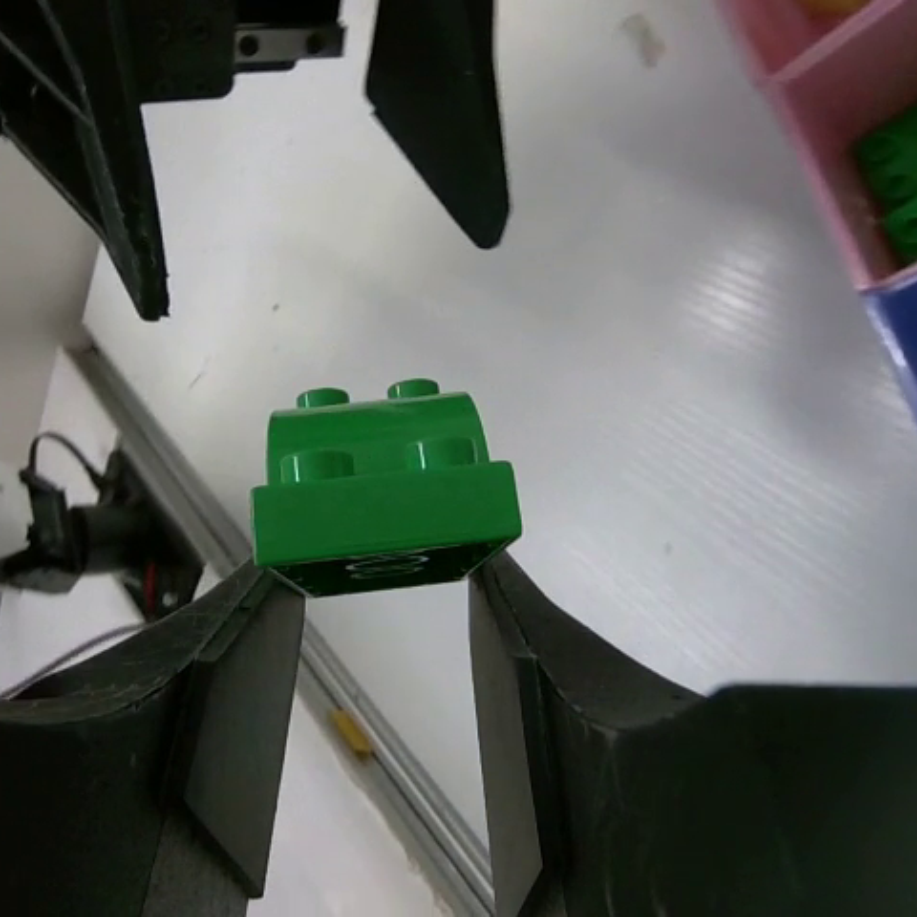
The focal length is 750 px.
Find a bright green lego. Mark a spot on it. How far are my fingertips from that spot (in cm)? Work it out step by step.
Where the fingertips would meet: pixel (386, 549), depth ≈ 14.9 cm
Bright green lego: pixel (384, 495), depth ≈ 8.9 cm
Forward = object depth - fingertip depth = 8.9 - 14.9 = -6.0 cm
Right of the fingertips ≈ 0.2 cm
Down from the fingertips ≈ -1.4 cm
Total distance = √(forward² + right² + down²) = √((-6.0)² + 0.2² + (-1.4)²) = 6.2 cm
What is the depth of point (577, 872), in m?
0.062
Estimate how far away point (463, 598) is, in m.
0.408
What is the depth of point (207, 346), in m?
0.615
